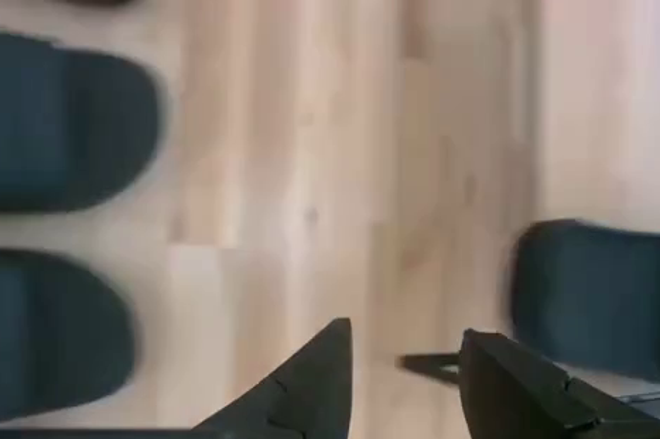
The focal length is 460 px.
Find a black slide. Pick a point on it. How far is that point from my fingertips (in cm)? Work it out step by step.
Where the fingertips would meet: pixel (406, 334), depth ≈ 10.9 cm
Black slide: pixel (36, 119), depth ≈ 23.6 cm
Ahead = object depth - fingertip depth = 23.6 - 10.9 = 12.7 cm
Right of the fingertips ≈ -18.0 cm
Down from the fingertips ≈ -9.0 cm
Distance = √(ahead² + right² + down²) = √(12.7² + (-18.0)² + (-9.0)²) = 23.8 cm
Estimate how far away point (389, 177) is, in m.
0.39
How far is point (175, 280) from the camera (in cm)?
31.1
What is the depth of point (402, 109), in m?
0.40
